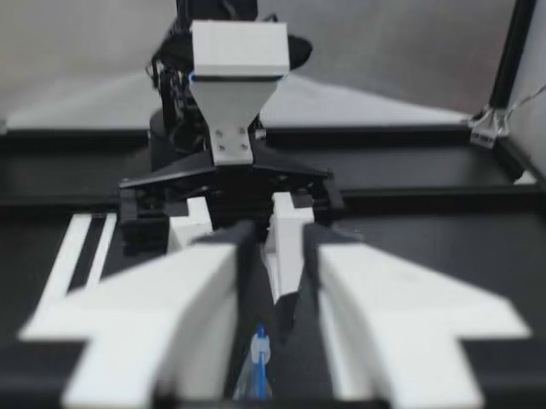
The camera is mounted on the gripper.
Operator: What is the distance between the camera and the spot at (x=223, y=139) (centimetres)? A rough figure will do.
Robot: 29
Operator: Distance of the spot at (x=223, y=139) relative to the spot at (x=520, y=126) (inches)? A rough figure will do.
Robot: 25
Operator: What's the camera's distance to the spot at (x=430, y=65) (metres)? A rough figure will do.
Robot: 0.85
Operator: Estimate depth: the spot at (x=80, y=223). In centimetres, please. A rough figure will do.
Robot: 59
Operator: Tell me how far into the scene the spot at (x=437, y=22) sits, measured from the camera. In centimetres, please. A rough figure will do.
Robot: 80
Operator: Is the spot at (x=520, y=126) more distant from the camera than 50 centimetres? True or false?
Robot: true
